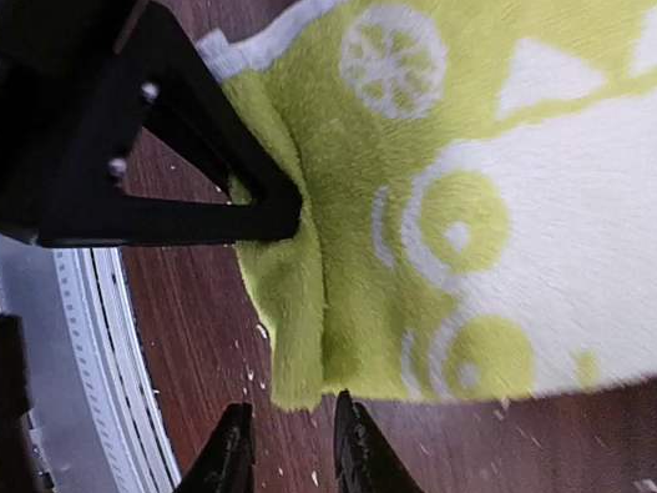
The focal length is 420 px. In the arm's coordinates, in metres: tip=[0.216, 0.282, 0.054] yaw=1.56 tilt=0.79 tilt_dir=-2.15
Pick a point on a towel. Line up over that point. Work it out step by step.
Towel: pixel (465, 104)
Spot straight below the gripper: (377, 368)
Error right in the image ≈ 0.028 m
Error up in the image ≈ 0.076 m
Image right, in the arm's axes = (cos(yaw), sin(yaw)) = (cos(1.56), sin(1.56)) = (0.011, 1.000)
Image up, in the arm's axes = (-sin(yaw), cos(yaw)) = (-1.000, 0.011)
Move = error right × image right + error up × image up = 0.028 × (0.011, 1.000) + 0.076 × (-1.000, 0.011) = (-0.076, 0.029) m
Goal = tip + move = (0.216, 0.282) + (-0.076, 0.029) = (0.140, 0.311) m
Length of the move = √((-0.076)² + 0.029²) = 0.081 m
Lined up before the move (within 0.02 m)? 0.081 ≥ 0.02, so no
